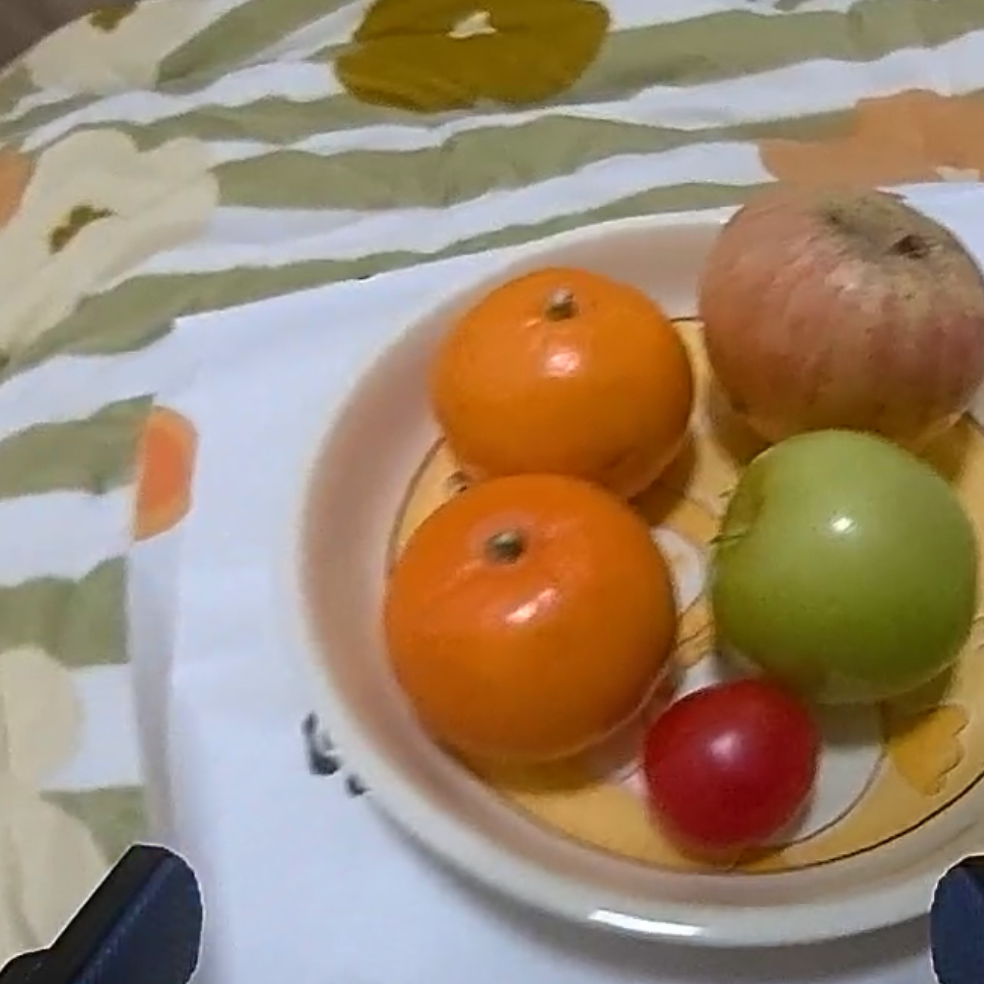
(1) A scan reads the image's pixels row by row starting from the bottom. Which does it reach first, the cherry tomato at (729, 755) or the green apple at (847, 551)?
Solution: The cherry tomato
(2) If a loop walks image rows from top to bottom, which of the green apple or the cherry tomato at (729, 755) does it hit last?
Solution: The cherry tomato
